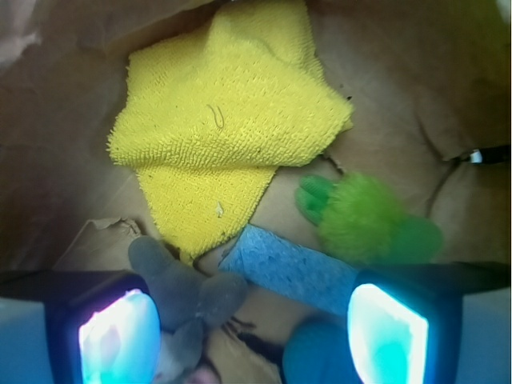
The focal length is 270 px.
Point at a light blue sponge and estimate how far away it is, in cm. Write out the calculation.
Pixel: (286, 268)
Edge pixels: (281, 293), (300, 246)
Apparent span = √((300 - 281)² + (293 - 246)²) = 51 px
True span ≈ 2.5 cm
Depth = focal length · true span / apparent span = 270 · 2.5 / 51 = 13.2 cm
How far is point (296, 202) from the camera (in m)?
0.148
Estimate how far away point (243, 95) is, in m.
0.120
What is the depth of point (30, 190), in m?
0.131
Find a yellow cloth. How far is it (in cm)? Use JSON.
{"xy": [232, 102], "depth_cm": 12.1}
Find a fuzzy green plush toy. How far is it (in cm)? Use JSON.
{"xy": [363, 222], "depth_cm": 12.0}
